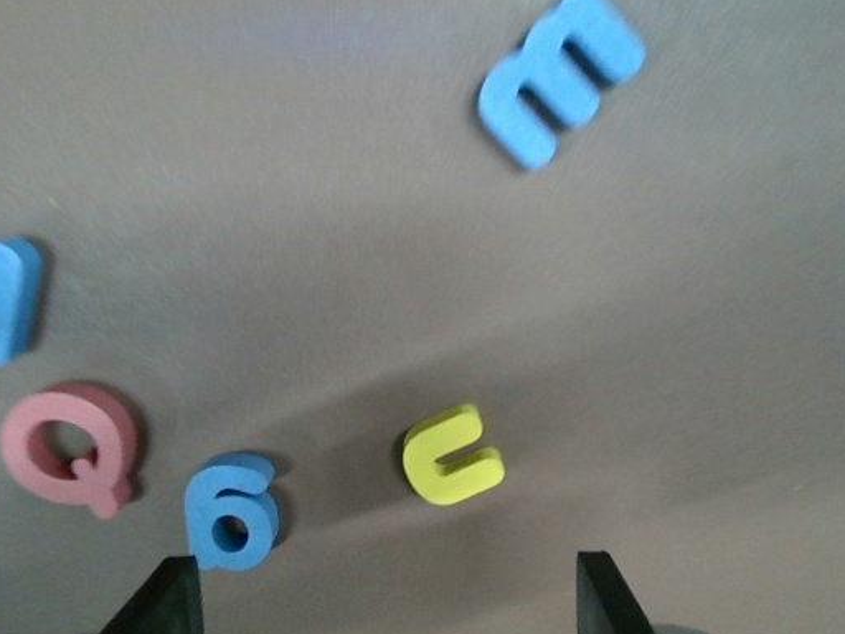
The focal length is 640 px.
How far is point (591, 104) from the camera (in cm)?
14.8
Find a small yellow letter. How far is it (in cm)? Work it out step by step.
Pixel: (426, 466)
Endpoints: (432, 416), (467, 499)
Apparent span = sqrt((467 - 432)**2 + (499 - 416)**2) = 90 px
Physical span ~ 2.5 cm
Depth = focal length * physical span / apparent span = 640 * 2.5 / 90 = 17.8 cm
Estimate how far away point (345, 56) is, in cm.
15.1
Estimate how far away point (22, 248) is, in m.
0.157
